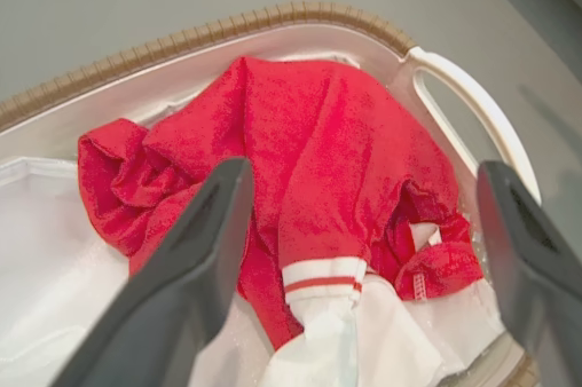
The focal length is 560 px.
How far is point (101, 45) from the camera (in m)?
0.443
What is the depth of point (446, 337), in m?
0.295
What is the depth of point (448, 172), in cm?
29.5
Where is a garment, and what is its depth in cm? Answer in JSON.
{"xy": [351, 166], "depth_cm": 26.9}
